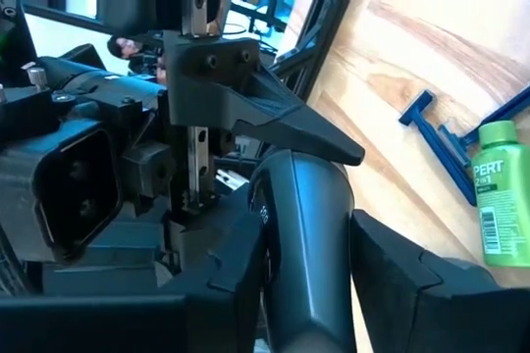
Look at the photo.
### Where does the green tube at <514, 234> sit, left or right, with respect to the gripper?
Right

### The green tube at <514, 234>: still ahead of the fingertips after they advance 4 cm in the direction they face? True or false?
True

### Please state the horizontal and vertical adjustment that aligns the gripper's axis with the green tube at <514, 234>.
Right 13.6 cm; down 4.8 cm

